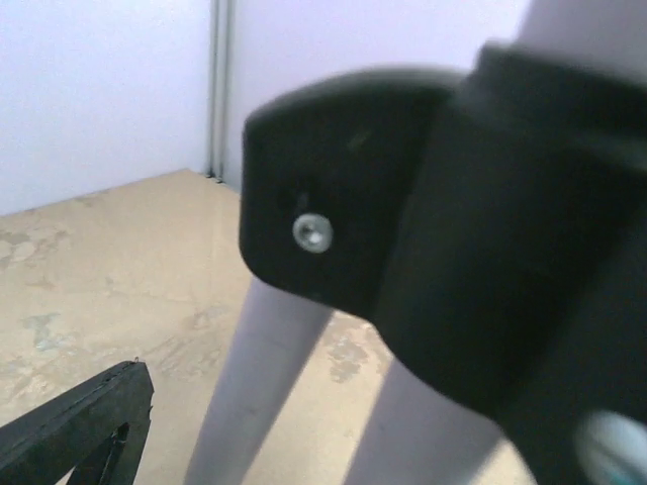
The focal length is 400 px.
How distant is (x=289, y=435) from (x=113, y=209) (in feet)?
1.465

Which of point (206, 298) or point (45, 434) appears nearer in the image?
point (45, 434)

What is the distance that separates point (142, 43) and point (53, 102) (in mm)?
158

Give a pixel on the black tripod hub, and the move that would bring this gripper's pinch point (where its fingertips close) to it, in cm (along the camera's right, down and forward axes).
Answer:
[404, 232], offset (1.2, -3.6, -3.2)

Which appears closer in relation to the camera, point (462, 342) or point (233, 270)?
point (462, 342)

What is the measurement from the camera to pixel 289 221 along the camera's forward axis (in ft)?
0.227

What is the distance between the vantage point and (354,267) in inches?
2.74

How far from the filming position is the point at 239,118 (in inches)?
29.65

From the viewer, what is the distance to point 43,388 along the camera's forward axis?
1.117 feet

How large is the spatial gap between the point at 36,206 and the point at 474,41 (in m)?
0.646

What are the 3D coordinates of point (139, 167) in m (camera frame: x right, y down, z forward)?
(-0.324, -0.133, 0.684)

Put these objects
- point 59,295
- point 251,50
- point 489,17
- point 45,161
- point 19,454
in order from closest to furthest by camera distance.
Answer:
point 19,454 < point 59,295 < point 489,17 < point 45,161 < point 251,50

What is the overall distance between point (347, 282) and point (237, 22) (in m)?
0.735

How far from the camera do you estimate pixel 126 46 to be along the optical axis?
0.577 meters

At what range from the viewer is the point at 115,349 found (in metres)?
0.388

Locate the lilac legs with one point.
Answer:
[253, 384]

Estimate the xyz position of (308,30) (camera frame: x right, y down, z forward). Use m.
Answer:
(-0.025, -0.332, 0.612)

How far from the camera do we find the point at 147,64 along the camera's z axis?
0.613 metres

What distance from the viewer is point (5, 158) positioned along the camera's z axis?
51.2 cm
